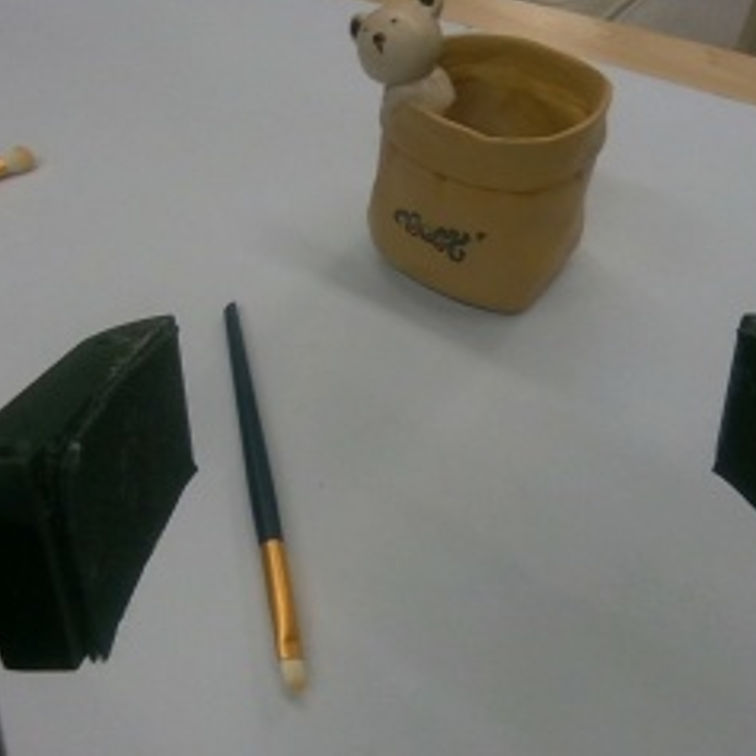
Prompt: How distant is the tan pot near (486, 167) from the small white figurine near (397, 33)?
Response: 1.9 inches

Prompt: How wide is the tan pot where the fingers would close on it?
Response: 2.9 inches

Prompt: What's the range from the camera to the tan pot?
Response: 8.7 inches

